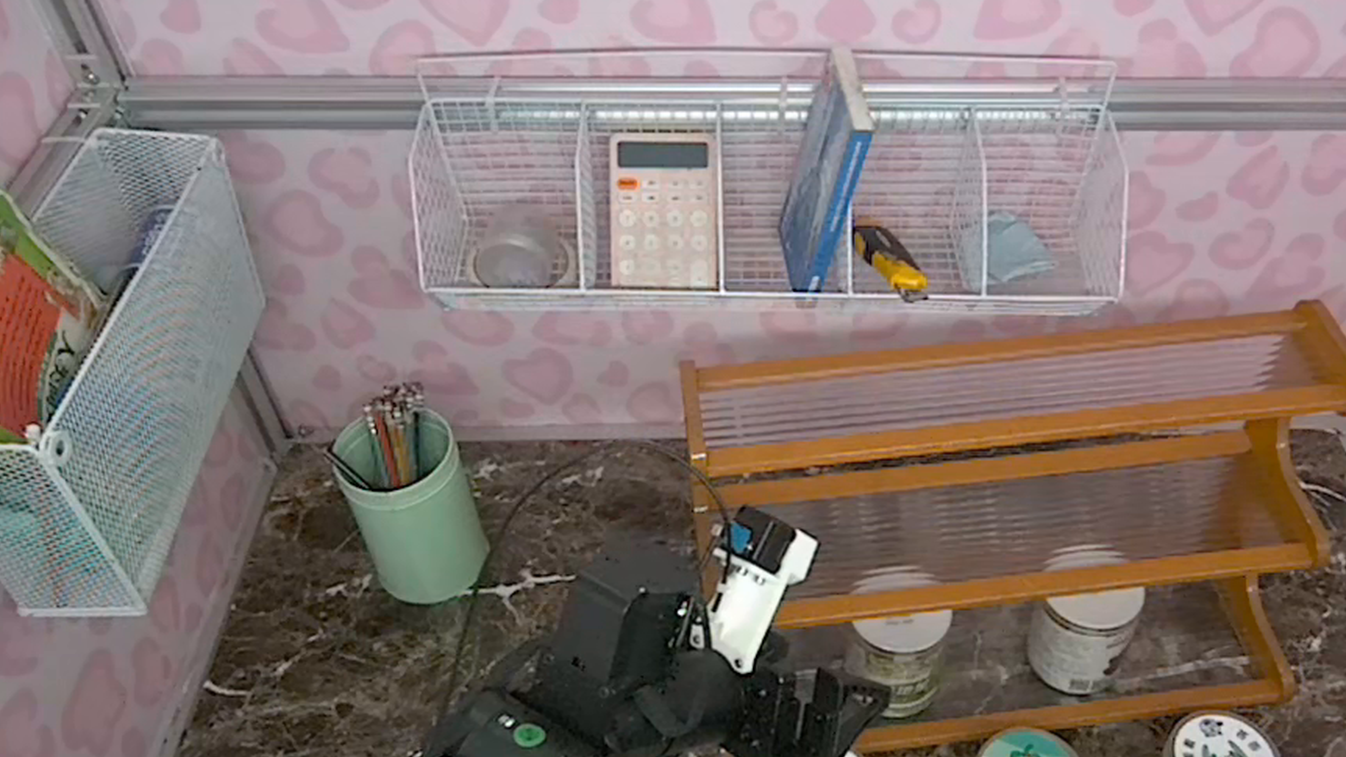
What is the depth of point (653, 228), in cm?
96.2
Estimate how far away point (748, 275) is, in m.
1.009
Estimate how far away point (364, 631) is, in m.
1.081
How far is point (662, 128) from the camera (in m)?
0.961
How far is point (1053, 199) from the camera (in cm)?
102.8
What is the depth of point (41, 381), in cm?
80.9
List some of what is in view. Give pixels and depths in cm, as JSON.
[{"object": "clear glass bowl", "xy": [516, 259], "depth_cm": 97.2}, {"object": "blue book", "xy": [834, 155], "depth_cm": 87.3}, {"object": "coloured pencils bundle", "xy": [394, 411], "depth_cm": 100.8}, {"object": "yellow black tool", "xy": [892, 262], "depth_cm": 94.8}, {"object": "white pink calculator", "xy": [667, 228], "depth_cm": 96.1}, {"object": "white mesh side basket", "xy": [77, 514], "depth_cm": 73.8}]
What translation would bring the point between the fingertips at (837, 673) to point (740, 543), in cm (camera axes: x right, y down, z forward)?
-6.1, -8.7, -9.5
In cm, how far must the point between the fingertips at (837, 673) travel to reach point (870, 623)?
16.2
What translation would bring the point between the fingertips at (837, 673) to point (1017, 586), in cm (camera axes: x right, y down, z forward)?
14.6, -5.1, 12.9
